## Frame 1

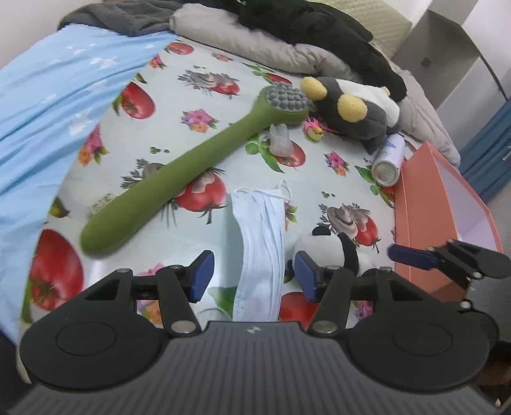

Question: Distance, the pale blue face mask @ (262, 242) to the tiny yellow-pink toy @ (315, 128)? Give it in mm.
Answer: roughly 272 mm

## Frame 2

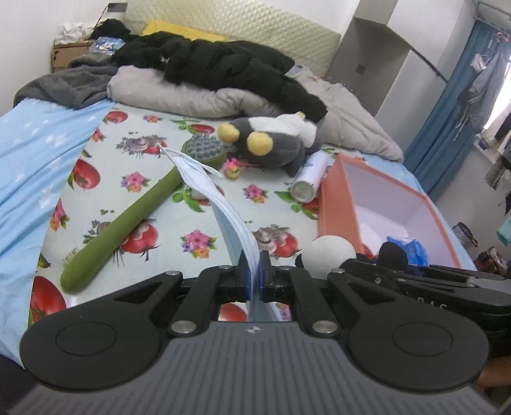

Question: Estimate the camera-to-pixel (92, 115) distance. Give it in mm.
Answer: Looks like 529 mm.

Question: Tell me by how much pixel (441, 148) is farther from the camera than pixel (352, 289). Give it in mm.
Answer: Roughly 1743 mm.

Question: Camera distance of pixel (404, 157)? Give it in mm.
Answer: About 2303 mm from the camera.

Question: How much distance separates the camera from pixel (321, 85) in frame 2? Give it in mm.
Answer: I'd say 1210 mm.

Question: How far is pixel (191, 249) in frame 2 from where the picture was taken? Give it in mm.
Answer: Depth: 362 mm.

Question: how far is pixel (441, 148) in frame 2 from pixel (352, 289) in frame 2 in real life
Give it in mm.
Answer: It's about 2603 mm.

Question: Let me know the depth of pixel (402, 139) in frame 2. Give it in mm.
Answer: The camera is 2143 mm from pixel (402, 139) in frame 2.

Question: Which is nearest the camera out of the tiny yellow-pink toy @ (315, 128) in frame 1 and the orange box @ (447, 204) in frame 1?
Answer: The closer one is the orange box.

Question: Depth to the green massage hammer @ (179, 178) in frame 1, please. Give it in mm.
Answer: Its depth is about 251 mm.

